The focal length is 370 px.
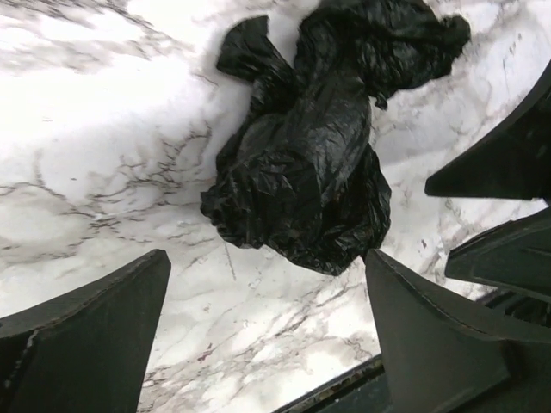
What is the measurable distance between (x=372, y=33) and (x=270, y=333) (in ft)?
0.705

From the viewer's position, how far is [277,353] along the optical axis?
287 mm

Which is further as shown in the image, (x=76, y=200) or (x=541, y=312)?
(x=541, y=312)

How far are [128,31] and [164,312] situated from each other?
0.165 m

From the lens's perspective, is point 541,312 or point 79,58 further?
point 541,312

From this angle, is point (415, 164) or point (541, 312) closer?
point (415, 164)

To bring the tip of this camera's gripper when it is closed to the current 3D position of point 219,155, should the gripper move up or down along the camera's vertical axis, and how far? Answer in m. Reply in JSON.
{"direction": "up", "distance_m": 0.052}

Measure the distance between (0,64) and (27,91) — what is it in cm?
1.5

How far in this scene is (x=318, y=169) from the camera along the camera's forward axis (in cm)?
16.3

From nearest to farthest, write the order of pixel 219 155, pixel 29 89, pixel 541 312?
pixel 29 89 → pixel 219 155 → pixel 541 312

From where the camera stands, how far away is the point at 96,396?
9.0cm

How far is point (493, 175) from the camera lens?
25.0cm

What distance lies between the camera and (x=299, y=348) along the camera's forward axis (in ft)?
0.974

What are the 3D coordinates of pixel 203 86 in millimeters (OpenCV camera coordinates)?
(-43, -72, 224)

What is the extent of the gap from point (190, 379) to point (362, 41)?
0.795 feet

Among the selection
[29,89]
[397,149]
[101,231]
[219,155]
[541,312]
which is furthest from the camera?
[541,312]

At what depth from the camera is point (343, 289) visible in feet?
1.014

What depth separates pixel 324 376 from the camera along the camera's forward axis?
1.038ft

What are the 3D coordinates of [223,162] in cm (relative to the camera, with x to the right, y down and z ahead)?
(-3.1, -2.7, 22.5)

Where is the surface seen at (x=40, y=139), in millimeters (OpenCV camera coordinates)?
(-118, -34, 189)

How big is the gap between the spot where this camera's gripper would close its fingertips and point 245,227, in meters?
0.030

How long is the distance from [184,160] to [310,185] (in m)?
0.096

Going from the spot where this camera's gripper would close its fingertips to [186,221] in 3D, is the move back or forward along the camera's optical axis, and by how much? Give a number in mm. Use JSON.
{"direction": "forward", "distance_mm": 84}

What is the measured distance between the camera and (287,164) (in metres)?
0.162

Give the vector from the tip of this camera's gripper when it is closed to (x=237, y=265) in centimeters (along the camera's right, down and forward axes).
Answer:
(-2.2, 2.0, 10.7)

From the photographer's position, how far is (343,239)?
0.200 meters

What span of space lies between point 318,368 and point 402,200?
0.162m
